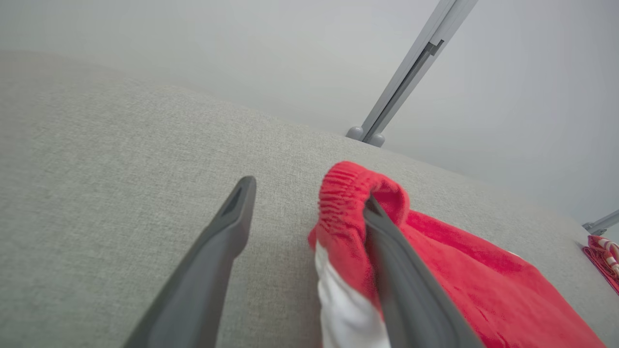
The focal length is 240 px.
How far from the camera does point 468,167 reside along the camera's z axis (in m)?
0.763

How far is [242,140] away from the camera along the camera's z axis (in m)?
0.264

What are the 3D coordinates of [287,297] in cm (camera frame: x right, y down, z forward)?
(-1.4, 8.9, 16.0)

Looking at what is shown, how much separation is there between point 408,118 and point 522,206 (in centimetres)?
34.5

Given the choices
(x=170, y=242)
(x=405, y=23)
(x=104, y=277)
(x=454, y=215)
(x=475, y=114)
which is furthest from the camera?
(x=475, y=114)

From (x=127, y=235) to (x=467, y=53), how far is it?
0.687m

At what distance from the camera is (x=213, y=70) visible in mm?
576

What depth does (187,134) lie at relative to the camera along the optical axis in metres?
0.243

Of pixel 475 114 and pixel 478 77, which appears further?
pixel 475 114

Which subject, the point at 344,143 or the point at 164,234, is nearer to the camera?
the point at 164,234

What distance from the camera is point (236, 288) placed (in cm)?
15.4

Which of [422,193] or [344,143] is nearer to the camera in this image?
[422,193]

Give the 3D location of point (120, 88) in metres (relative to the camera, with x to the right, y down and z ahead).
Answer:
(-0.216, -0.089, 0.266)

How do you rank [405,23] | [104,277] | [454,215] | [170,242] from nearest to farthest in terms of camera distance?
[104,277]
[170,242]
[454,215]
[405,23]

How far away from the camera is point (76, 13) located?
1.627ft

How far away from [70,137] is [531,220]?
1.926 feet

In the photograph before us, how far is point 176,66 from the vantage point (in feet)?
1.875

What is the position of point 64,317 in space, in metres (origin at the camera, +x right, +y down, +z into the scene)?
(-0.128, 0.079, 0.115)

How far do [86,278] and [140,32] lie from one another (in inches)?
23.40

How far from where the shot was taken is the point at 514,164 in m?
0.746

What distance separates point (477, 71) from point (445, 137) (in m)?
0.195

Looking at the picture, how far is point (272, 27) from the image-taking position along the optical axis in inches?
20.11

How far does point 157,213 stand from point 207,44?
1.629ft
